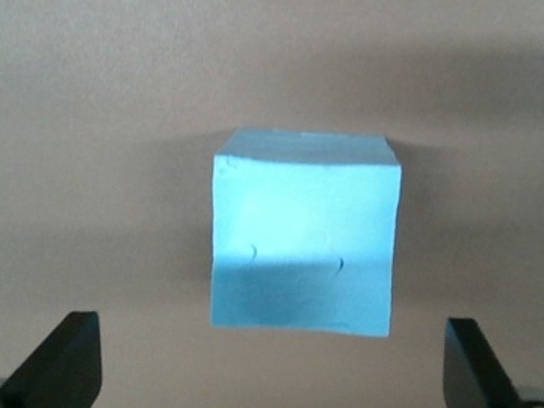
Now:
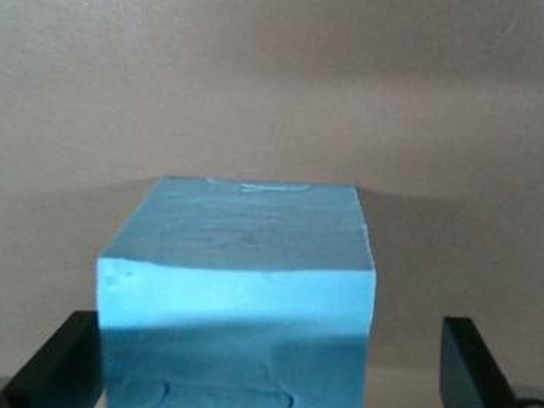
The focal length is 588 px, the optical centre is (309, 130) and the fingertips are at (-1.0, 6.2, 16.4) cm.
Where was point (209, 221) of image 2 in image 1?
[281, 146]
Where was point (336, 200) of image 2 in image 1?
[370, 142]
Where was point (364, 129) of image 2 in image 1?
[390, 94]
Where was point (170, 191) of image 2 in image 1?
[248, 133]
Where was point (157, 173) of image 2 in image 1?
[237, 124]
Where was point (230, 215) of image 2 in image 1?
[295, 145]
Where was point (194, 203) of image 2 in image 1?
[268, 139]
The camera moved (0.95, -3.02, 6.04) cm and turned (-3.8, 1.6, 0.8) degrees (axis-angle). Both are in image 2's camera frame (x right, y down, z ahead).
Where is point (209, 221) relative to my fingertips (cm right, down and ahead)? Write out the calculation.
In image 1: (281, 146)
Lens distortion: small
Corrected for the turn = (281, 146) rotated by (3.8, -1.6, -0.8) degrees = (264, 107)
Disparity in y = 107 - 221 = -114 px
Pixels from centre = 107 - 130 = -23 px
Depth = (focal length * move down - pixels from centre * move ahead) / disparity = (588 * (-3.02) - (-23) * 6.04) / (-114) = (-1775.76 - (-138.92)) / (-114) = -1636.84 / (-114) = 14.4 cm
Right of the camera = (x - centre x) * depth / focal length = (209 - 309) * 14.4 / 588 = -2.4 cm
Down from the camera = (y - centre y) * depth / focal length = (221 - 130) * 14.4 / 588 = 2.2 cm
Offset = (right, down, depth) - fingertips = (-2.4, 2.2, 14.4) - (-1.0, 6.2, 16.4) = (-1.4, -4.0, -2.0) cm
Is that point where the fingertips would close? no
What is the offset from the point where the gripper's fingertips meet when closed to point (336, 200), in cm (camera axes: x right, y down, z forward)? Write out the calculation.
In image 1: (370, 142)
Lens distortion: small
Corrected for the turn = (370, 142) rotated by (3.8, -1.6, -0.8) degrees = (353, 102)
Disparity in y = 102 - 200 = -98 px
Pixels from centre = 102 - 130 = -28 px
Depth = (focal length * move down - pixels from centre * move ahead) / disparity = (588 * (-3.02) - (-28) * 6.04) / (-98) = (-1775.76 - (-169.12)) / (-98) = -1606.64 / (-98) = 16.4 cm
Right of the camera = (x - centre x) * depth / focal length = (336 - 309) * 16.4 / 588 = 0.8 cm
Down from the camera = (y - centre y) * depth / focal length = (200 - 130) * 16.4 / 588 = 2.0 cm
Offset = (right, down, depth) - fingertips = (0.8, 2.0, 16.4) - (-1.0, 6.2, 16.4) = (1.8, -4.2, 0.0) cm
Is that point where the fingertips would close? no
